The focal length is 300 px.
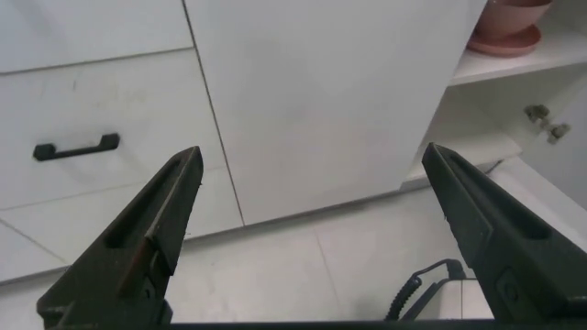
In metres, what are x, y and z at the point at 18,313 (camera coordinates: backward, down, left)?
(-0.651, 0.317, 0.600)

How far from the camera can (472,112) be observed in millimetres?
880

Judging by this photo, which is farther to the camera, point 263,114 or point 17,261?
point 17,261

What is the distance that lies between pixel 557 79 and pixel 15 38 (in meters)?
0.951

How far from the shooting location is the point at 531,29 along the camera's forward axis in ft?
1.906

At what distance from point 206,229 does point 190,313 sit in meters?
0.191

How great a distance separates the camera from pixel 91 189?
18.33 inches

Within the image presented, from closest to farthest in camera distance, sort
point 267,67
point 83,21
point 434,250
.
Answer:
point 83,21 → point 267,67 → point 434,250

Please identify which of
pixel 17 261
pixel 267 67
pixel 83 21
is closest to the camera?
pixel 83 21

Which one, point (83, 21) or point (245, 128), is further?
point (245, 128)

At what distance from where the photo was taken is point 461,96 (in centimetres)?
92.0

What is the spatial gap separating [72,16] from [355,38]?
0.995 feet

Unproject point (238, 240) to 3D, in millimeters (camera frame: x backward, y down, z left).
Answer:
(-760, 181, 139)

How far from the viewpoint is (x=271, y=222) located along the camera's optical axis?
0.792m

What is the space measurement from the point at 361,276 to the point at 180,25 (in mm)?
628

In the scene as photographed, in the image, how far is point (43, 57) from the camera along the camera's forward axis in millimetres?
304

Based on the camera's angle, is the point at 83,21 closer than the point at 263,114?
Yes

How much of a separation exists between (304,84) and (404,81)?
162mm

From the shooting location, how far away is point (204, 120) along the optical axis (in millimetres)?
418

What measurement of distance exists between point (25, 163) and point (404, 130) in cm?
58.8

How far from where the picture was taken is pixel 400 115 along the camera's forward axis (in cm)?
51.9

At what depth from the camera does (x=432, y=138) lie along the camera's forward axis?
80.7cm

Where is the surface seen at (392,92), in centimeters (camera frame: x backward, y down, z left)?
(-46.9, -12.1, -15.5)
